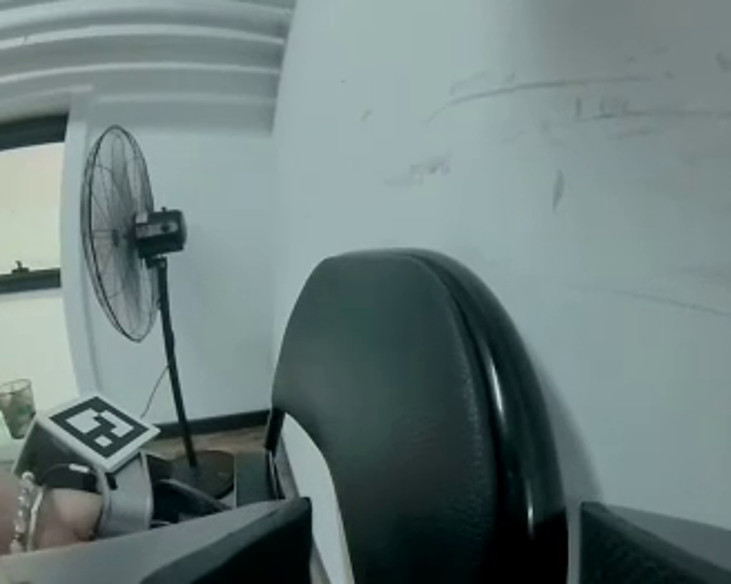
Prompt: In this picture, how far from the camera is pixel column 649, row 150? A rough figure will do.
Response: About 73mm

Prompt: In the actual world, pixel column 649, row 150 is how far from pixel column 683, row 70? A rough figure will do.
Response: About 26mm

Prompt: how far pixel column 694, row 440 from pixel column 179, row 170
A rough figure will do.
Response: About 1983mm

Prompt: For this photo, is pixel column 694, row 440 or pixel column 264, row 373 closer to the camera?
Response: Pixel column 694, row 440

Prompt: How far is pixel column 181, row 384 from me, looking through this camera? A rough figure will do.
Response: About 1698mm

Prompt: Work out how far pixel column 179, row 170 is from the camera's viewpoint. A rough figure will do.
Response: About 1632mm

